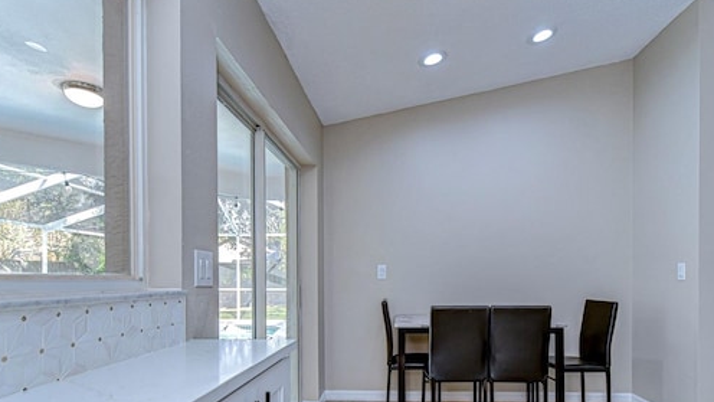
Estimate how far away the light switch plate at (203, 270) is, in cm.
148.0
